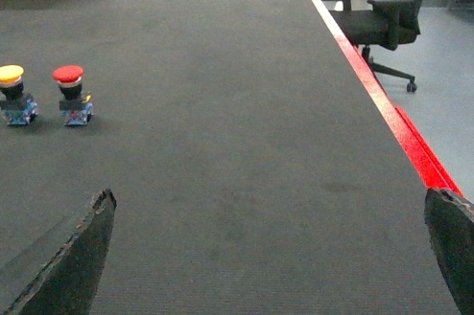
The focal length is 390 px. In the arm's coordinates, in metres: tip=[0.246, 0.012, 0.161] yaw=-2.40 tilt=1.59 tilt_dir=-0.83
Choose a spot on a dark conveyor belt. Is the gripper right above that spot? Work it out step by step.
Dark conveyor belt: pixel (263, 183)
Going straight down, the gripper lands: below the image
Error right in the image ≈ 0.023 m
Error up in the image ≈ 0.271 m
Image right, in the arm's axes = (cos(yaw), sin(yaw)) = (cos(-2.40), sin(-2.40)) = (-0.737, -0.675)
Image up, in the arm's axes = (-sin(yaw), cos(yaw)) = (0.675, -0.737)
Move = error right · image right + error up · image up = 0.023 · (-0.737, -0.675) + 0.271 · (0.675, -0.737) = (0.166, -0.215) m
New position = tip + move = (0.246, 0.012) + (0.166, -0.215) = (0.412, -0.203) m
Distance to move = √(0.166² + (-0.215)²) = 0.272 m
Lined up (within 0.02 m)? 0.272 ≥ 0.02, so no
